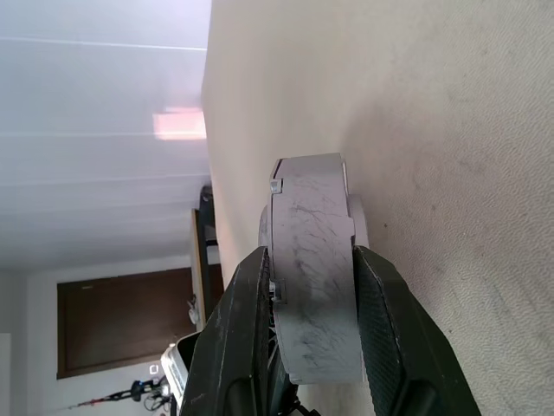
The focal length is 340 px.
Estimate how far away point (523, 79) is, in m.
0.092
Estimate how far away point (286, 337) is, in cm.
9.5
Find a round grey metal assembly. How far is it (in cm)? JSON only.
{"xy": [312, 223], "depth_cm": 9.5}
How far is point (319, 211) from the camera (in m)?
0.096
